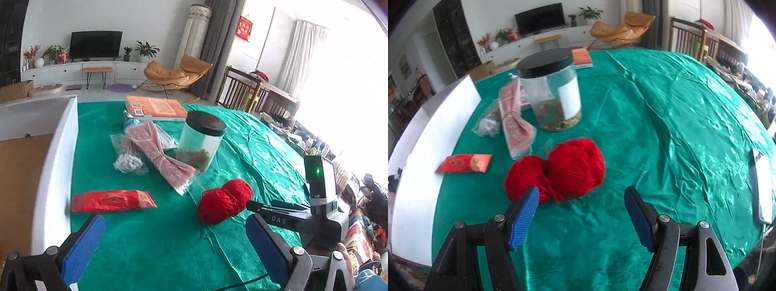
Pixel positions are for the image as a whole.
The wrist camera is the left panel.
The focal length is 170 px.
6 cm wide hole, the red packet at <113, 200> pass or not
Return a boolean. True
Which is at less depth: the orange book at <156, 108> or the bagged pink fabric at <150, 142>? bagged pink fabric
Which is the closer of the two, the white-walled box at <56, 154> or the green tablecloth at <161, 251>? white-walled box
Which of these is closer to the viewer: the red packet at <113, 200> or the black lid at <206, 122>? red packet
